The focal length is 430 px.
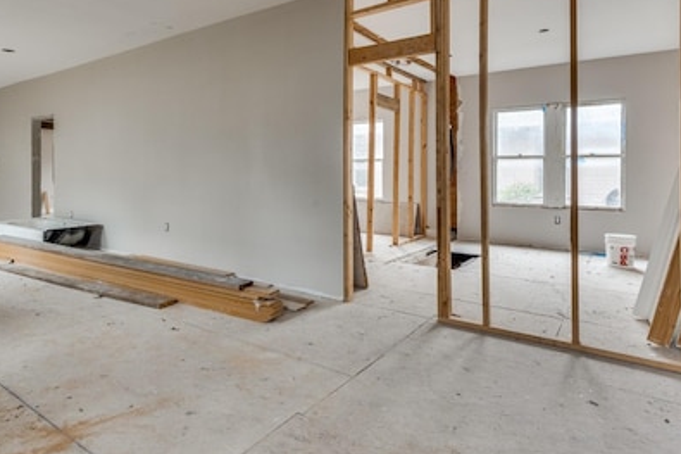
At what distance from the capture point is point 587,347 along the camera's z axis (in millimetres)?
3205

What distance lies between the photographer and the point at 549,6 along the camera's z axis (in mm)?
4433

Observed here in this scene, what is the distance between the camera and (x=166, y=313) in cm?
374

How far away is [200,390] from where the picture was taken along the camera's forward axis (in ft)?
8.07

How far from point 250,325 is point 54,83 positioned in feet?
20.5

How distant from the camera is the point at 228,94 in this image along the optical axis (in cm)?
464

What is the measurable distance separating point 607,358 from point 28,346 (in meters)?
3.89

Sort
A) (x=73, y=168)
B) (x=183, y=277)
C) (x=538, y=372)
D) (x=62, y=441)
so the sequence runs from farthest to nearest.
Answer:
(x=73, y=168), (x=183, y=277), (x=538, y=372), (x=62, y=441)

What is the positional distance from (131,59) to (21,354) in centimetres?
435

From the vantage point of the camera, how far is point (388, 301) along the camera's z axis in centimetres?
426

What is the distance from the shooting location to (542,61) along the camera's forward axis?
6604mm

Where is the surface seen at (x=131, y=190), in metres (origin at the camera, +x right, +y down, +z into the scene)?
(-2.99, -0.52, 5.84)

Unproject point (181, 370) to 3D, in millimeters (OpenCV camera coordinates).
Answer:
(-997, 867, 2699)

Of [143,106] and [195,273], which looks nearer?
[195,273]

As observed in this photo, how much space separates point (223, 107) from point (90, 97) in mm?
3049

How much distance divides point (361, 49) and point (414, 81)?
3502 millimetres

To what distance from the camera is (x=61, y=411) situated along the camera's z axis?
2180 mm

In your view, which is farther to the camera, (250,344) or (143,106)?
(143,106)

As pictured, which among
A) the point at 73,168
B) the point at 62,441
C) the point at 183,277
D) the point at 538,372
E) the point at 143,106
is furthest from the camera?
the point at 73,168

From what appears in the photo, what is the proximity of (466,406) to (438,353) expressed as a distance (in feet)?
2.22

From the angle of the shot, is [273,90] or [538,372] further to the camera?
[273,90]

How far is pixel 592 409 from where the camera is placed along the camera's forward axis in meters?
2.49

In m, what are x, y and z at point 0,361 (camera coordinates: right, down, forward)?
(-2.19, 0.85, 2.67)
